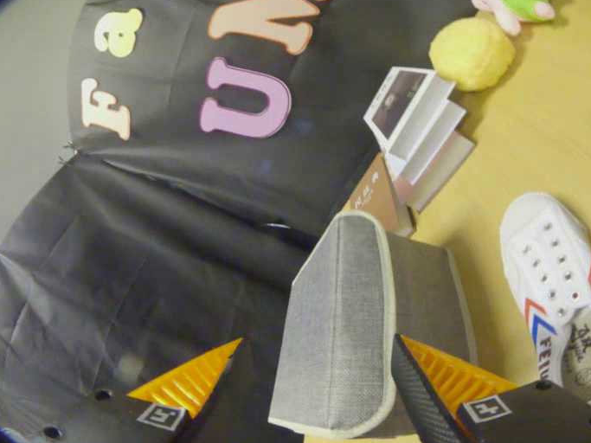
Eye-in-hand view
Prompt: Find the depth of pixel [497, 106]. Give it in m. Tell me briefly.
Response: Roughly 0.337 meters from the viewpoint.

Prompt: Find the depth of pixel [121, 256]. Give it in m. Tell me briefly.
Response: Roughly 0.912 meters from the viewpoint.

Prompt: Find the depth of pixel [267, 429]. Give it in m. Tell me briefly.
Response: Roughly 0.639 meters from the viewpoint.

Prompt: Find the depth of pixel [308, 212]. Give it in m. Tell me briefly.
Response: Roughly 1.171 meters from the viewpoint.

